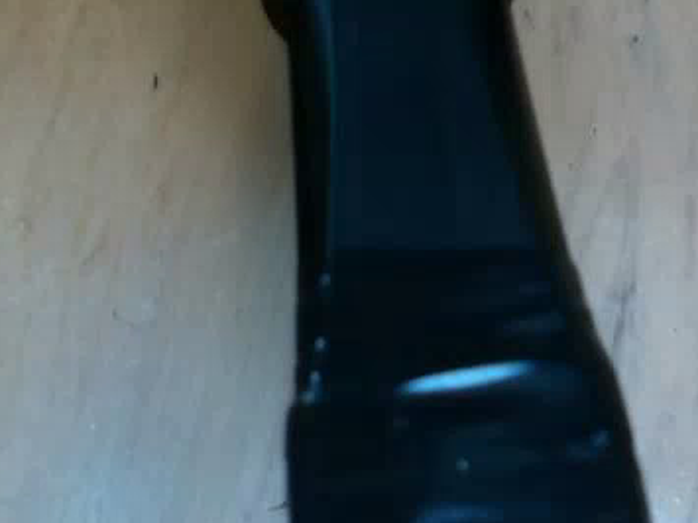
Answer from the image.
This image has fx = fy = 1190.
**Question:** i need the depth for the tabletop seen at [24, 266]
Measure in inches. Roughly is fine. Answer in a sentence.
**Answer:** In camera coordinates, the tabletop seen at [24, 266] has a depth of 10 inches.

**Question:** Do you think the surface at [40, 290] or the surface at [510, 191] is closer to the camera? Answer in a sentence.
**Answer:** Comparing how far the surface at [40, 290] and the surface at [510, 191] are from the camera, the nearer is the surface at [510, 191].

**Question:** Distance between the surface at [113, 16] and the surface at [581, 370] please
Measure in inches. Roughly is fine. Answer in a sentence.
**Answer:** The surface at [581, 370] lies at a distance from the surface at [113, 16] of about 9 inches.

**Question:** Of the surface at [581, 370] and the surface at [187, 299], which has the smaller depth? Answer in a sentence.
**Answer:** Looking at the surface at [581, 370] and the surface at [187, 299], the camera sits closer to the surface at [581, 370].

